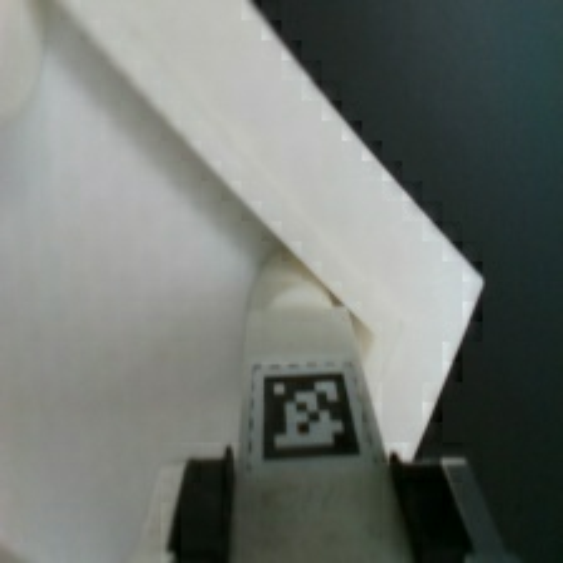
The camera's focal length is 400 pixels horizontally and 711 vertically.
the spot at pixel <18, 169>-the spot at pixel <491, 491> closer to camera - The spot at pixel <18, 169>
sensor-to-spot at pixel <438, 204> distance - 6 inches
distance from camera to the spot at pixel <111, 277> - 6 inches
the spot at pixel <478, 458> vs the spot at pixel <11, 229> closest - The spot at pixel <11, 229>
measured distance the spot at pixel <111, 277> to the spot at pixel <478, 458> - 6 inches
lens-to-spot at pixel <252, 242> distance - 6 inches
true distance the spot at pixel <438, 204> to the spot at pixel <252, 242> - 3 inches
